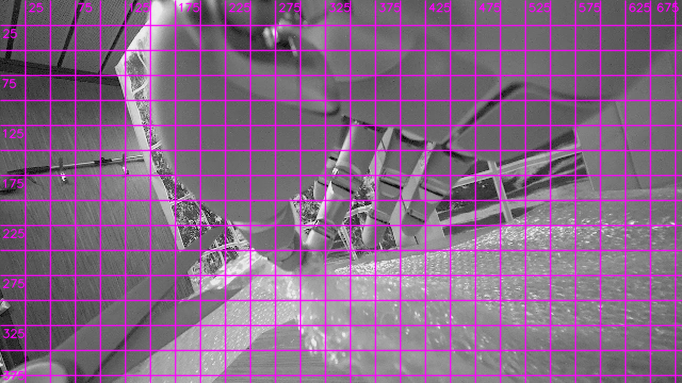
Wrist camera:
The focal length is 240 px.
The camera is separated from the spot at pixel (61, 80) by 1.55 m.
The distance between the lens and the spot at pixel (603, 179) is 0.36 m.
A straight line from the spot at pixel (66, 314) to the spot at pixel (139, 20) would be 1.56 m long.
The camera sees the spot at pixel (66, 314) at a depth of 1.21 m.
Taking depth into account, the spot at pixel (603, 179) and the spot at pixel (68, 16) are 2.22 m apart.
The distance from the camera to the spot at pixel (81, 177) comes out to 1.45 m.
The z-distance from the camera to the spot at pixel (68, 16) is 1.28 m.
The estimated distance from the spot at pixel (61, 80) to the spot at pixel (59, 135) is 0.38 m.
